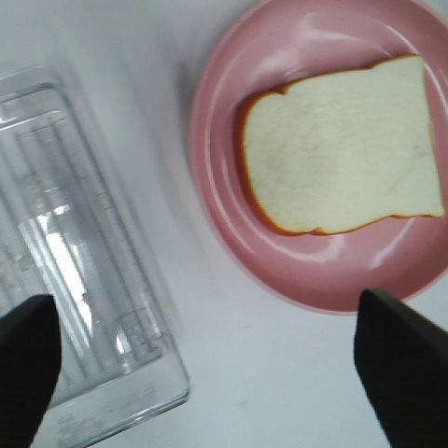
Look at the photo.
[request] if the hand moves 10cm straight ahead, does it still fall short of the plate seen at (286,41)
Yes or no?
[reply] yes
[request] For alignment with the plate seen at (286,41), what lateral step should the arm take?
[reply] Roughly 5cm right.
